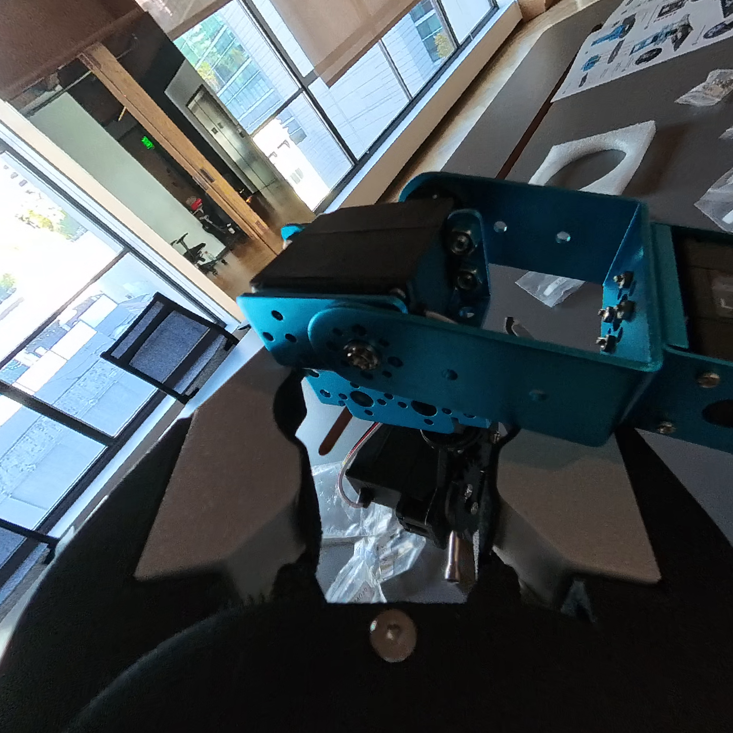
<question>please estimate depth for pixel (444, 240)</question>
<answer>Maybe 9.0cm.</answer>
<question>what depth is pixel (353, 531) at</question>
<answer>About 31.7cm from the camera.</answer>
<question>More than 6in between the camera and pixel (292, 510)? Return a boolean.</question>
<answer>False</answer>
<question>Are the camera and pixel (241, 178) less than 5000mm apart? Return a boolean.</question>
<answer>True</answer>
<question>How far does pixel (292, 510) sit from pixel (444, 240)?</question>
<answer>About 6.5cm, straight-line.</answer>
